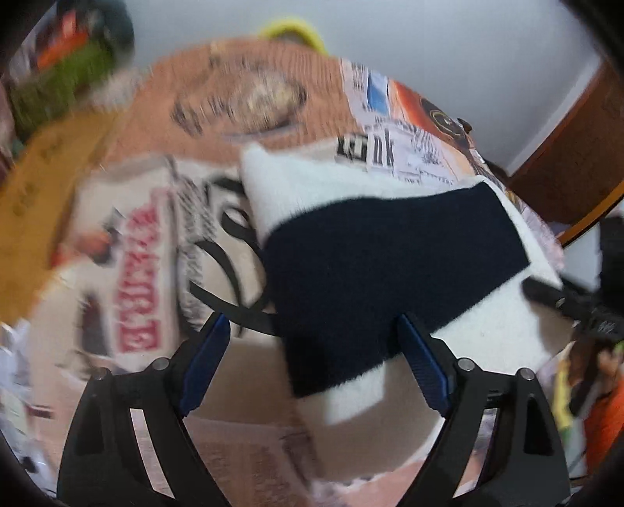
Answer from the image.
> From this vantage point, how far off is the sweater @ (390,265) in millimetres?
125 mm
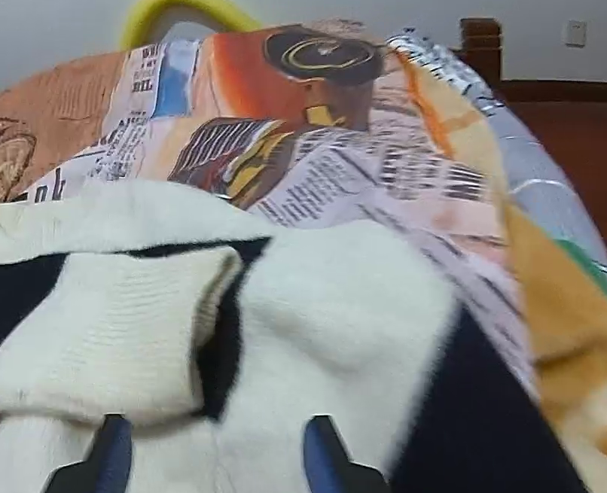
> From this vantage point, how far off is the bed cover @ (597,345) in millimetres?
175 mm
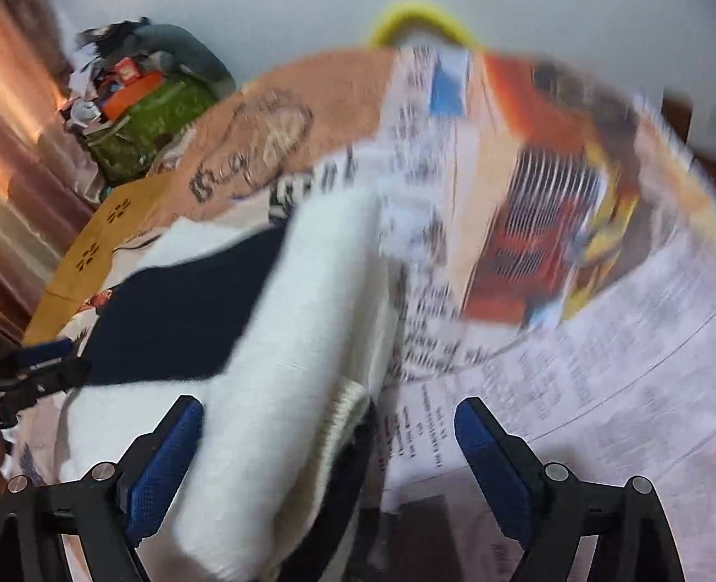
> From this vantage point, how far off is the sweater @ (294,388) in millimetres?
101 mm
